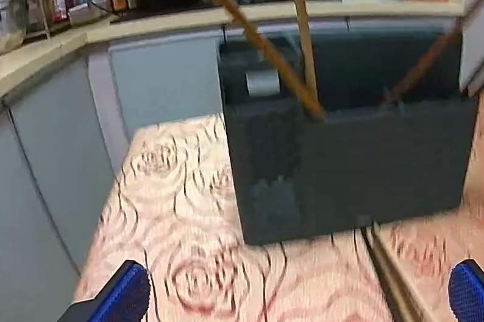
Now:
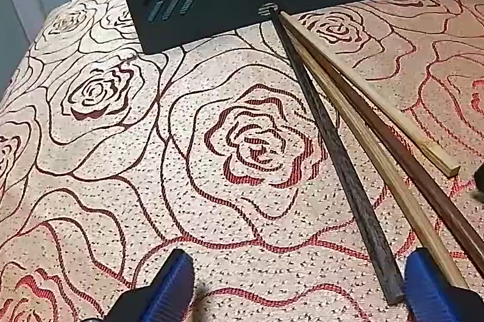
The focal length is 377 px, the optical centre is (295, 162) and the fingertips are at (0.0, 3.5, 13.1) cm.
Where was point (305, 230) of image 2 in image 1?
out of view
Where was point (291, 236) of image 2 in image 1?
out of view
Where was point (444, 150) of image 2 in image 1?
out of view
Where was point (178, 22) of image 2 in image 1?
[282, 226]
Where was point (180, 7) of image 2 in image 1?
[284, 208]
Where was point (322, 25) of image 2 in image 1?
[409, 248]
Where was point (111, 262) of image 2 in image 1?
out of view
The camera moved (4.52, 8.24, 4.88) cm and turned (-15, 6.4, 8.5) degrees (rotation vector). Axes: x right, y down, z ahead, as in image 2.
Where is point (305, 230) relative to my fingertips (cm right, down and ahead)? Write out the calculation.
Match in image 1: out of view, so can't triangulate
Depth by eye ≈ 14.5 cm
Right of the camera = (x − centre x) × depth / focal length = (305 − 295) × 14.5 / 377 = 0.4 cm
Down from the camera = (y − centre y) × depth / focal length = (230 − 162) × 14.5 / 377 = 2.6 cm
From the fingertips = (right, down, depth) − fingertips = (0.4, 2.6, 14.5) − (0.0, 3.5, 13.1) = (0.4, -0.9, 1.4) cm
Between the fingers? no
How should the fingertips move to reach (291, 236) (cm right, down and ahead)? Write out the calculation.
Match in image 1: out of view, so can't triangulate
Depth by eye ≈ 14.4 cm
Right of the camera = (x − centre x) × depth / focal length = (291 − 295) × 14.4 / 377 = -0.2 cm
Down from the camera = (y − centre y) × depth / focal length = (236 − 162) × 14.4 / 377 = 2.8 cm
From the fingertips = (right, down, depth) − fingertips = (-0.2, 2.8, 14.4) − (0.0, 3.5, 13.1) = (-0.2, -0.7, 1.3) cm
Between the fingers? maybe
